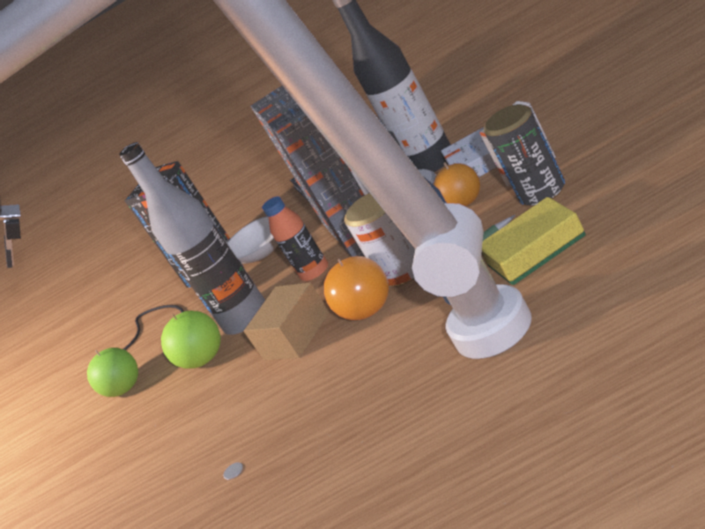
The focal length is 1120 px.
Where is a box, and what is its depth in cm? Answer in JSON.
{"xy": [286, 322], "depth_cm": 143.5}
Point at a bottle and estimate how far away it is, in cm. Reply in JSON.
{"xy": [294, 240], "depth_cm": 157.0}
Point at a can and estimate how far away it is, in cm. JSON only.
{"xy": [524, 154], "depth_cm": 141.5}
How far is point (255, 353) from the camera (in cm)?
151.3
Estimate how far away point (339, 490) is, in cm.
119.5
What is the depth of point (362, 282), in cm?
140.0
